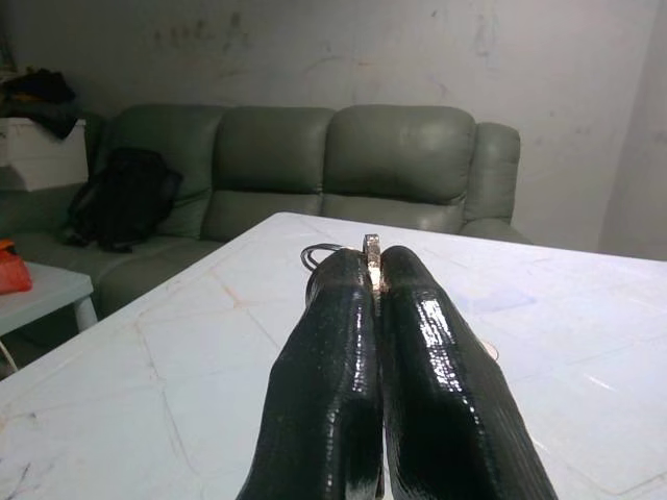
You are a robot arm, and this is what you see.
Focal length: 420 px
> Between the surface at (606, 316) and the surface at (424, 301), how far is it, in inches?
21.0 inches
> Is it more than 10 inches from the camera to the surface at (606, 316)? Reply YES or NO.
YES
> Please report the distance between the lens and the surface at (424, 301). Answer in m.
0.072 metres
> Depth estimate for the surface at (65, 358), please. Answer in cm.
38.4 centimetres
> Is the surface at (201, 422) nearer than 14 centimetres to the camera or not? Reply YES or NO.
NO
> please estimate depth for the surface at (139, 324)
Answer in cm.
44.3 centimetres
